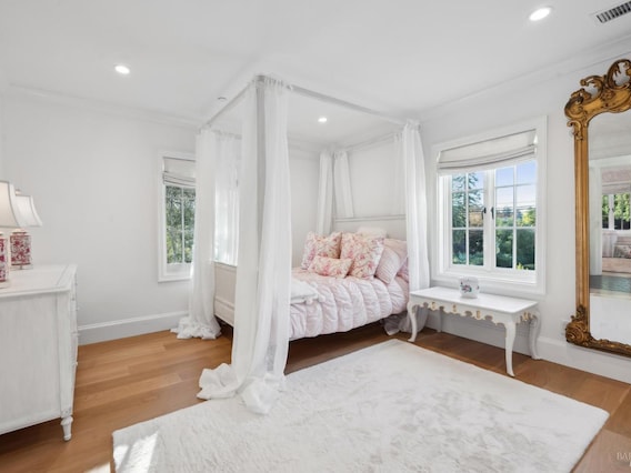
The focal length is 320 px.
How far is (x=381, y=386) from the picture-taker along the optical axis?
2380mm

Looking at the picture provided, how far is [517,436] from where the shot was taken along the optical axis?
6.00 feet

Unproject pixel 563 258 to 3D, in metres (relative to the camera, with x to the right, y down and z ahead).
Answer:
(2.13, 0.19, 2.84)

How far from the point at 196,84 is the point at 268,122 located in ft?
3.36

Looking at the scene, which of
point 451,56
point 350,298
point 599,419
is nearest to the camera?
point 599,419

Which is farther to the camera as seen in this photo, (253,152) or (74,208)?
(74,208)

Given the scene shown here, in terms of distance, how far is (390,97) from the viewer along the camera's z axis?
10.9 feet

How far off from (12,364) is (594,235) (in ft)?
13.1

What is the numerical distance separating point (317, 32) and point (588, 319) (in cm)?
305

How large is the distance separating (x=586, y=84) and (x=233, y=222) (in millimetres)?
3476

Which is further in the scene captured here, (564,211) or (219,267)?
(219,267)

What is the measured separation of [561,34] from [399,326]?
2953mm

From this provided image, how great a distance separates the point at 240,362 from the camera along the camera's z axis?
2.35 metres

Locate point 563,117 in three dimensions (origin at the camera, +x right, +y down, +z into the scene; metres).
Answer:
(2.11, -1.02, 2.81)

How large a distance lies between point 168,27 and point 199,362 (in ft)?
8.57

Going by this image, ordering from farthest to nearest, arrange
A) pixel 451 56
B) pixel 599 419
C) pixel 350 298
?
pixel 350 298 → pixel 451 56 → pixel 599 419

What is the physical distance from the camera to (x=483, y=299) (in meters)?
3.02

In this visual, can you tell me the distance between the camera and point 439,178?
12.2ft

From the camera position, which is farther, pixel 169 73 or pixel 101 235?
pixel 101 235

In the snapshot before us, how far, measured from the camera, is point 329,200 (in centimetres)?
475

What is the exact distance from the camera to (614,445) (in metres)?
1.78

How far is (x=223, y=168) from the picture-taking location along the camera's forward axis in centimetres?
371

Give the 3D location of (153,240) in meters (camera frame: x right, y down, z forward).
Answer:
(-1.89, 0.05, 3.60)
